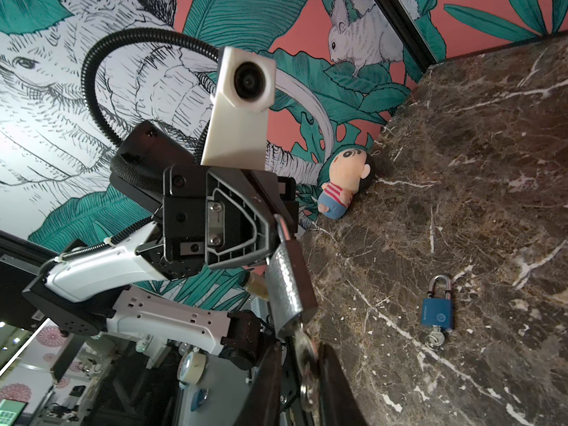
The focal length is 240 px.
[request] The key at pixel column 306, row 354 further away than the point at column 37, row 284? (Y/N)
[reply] N
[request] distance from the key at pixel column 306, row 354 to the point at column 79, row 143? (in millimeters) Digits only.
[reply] 733
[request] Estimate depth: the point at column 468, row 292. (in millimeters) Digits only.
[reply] 298
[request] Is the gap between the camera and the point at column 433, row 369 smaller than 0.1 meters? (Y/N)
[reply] N
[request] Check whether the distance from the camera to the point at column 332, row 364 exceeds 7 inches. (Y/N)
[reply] N
